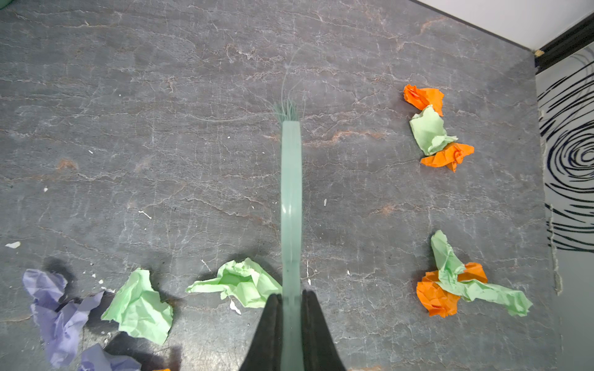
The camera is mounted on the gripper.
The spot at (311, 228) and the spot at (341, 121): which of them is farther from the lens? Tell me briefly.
The spot at (341, 121) is further away.
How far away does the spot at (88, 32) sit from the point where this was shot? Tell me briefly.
I'd say 0.264 m.
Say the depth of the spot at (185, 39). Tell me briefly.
Close to 0.284 m.
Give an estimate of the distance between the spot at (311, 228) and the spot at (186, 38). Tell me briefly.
I'd say 0.293 m.
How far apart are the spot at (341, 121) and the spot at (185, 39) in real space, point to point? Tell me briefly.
That's roughly 0.239 m.
